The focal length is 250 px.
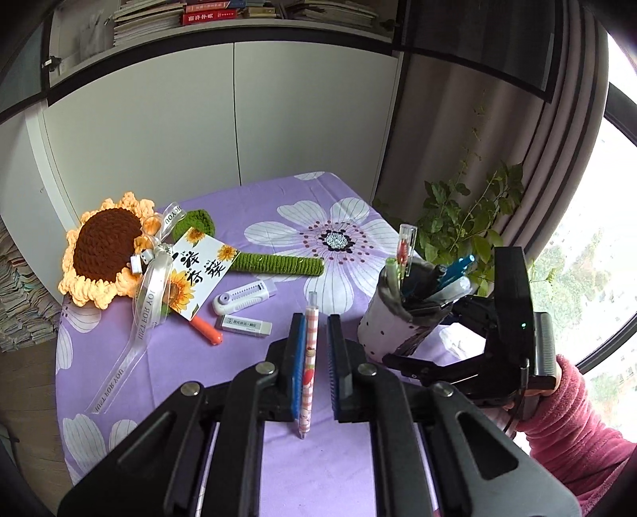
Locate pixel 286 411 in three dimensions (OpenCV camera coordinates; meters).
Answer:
(-0.011, 0.048, 0.066)

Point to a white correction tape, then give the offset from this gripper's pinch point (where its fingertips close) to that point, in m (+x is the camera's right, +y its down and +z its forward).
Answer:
(243,296), offset (-0.087, 0.008, 0.138)

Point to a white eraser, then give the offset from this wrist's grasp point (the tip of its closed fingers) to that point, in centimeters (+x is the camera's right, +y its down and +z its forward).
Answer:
(244,324), offset (-8.1, 3.6, 12.0)

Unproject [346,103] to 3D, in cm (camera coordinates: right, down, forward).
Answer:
(8.2, -47.6, 63.0)

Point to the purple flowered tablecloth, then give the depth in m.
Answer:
[279,223], 0.386 m

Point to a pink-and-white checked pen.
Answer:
(309, 354)

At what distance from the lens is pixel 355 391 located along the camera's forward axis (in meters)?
0.074

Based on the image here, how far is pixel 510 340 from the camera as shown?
0.400 ft

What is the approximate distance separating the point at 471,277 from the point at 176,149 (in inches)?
33.79

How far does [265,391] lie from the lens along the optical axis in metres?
0.073

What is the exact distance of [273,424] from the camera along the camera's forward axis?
0.189m

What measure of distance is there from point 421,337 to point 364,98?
73.3 cm

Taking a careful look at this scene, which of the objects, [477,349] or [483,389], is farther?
[477,349]

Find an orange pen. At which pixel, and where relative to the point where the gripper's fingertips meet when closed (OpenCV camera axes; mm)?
(207,332), offset (-121, 44, 106)

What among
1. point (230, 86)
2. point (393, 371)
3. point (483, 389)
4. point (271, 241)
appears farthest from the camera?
point (230, 86)

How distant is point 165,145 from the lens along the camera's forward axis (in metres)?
0.471

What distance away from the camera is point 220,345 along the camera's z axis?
0.239 metres

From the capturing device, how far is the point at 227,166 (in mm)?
607

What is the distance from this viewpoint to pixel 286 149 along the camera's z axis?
660 millimetres

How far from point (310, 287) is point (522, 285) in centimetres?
23.7

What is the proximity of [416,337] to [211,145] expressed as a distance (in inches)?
24.44

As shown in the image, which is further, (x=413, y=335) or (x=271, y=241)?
(x=271, y=241)

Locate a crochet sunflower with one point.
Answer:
(106, 249)
